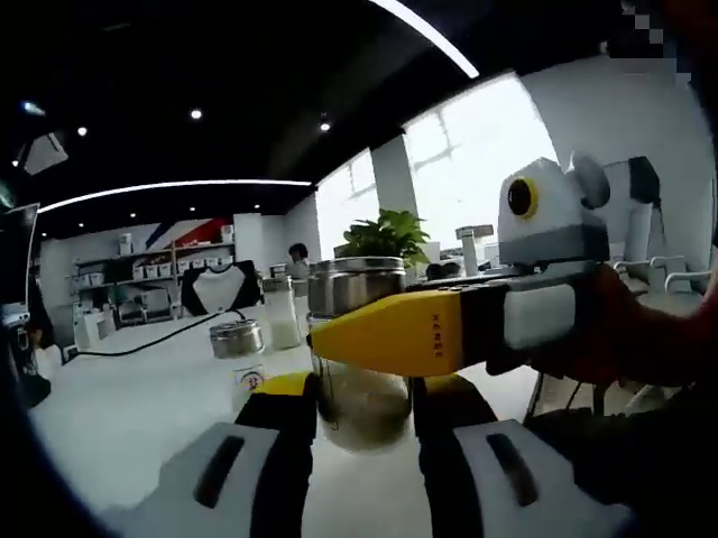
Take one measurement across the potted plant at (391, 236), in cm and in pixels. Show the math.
Physical span: about 34.3 cm
Opposite edges: (349, 230), (425, 241)
Span in pixels = sqrt((425 - 349)^2 + (241 - 230)^2) = 77 px
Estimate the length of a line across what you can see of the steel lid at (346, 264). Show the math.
Physical span: about 3.7 cm
Opposite edges: (309, 267), (402, 262)
Span in pixels = sqrt((402 - 309)^2 + (267 - 262)^2) = 93 px
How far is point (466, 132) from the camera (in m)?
2.12
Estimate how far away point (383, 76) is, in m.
1.93
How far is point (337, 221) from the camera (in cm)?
405.0
